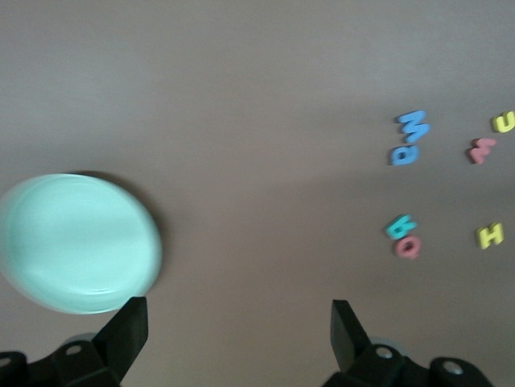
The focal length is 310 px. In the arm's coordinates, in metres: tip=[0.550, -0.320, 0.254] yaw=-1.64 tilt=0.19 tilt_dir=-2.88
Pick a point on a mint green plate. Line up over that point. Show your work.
Mint green plate: pixel (81, 242)
Going straight down, the gripper lands at: (239, 192)
Offset right in the picture: about -0.217 m
Offset up in the picture: about -0.061 m
Picture right, in the arm's axes = (cos(yaw), sin(yaw)) = (cos(-1.64), sin(-1.64)) = (-0.069, -0.998)
Picture up, in the arm's axes = (-sin(yaw), cos(yaw)) = (0.998, -0.069)
Move = offset right * picture right + offset up * picture up = -0.217 * (-0.069, -0.998) + (-0.061) * (0.998, -0.069) = (-0.046, 0.221) m
New position = tip + move = (0.550, -0.320) + (-0.046, 0.221) = (0.504, -0.099) m
Length of the move = sqrt((-0.046)^2 + 0.221^2) = 0.226 m
Lined up before the move (within 0.02 m)? 0.226 >= 0.02, so no
